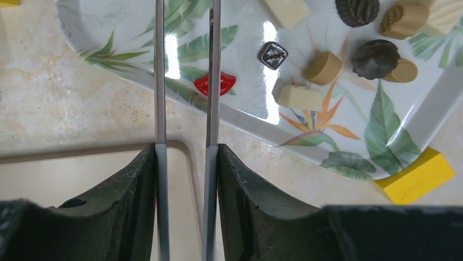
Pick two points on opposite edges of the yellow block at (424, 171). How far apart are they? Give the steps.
True span ≈ 5.1 cm
Edges: (387, 196), (445, 159)
Span in the image = sqrt((445 - 387)^2 + (196 - 159)^2) = 69 px
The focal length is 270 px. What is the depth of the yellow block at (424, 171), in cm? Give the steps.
Distance = focal length * true span / span in the image = 270 * 5.1 / 69 = 20.0 cm
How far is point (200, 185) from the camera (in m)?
0.25
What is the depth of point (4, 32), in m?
0.23
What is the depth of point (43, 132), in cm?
24.5
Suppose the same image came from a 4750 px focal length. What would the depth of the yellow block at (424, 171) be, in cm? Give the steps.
Distance = focal length * true span / span in the image = 4750 * 5.1 / 69 = 351.1 cm
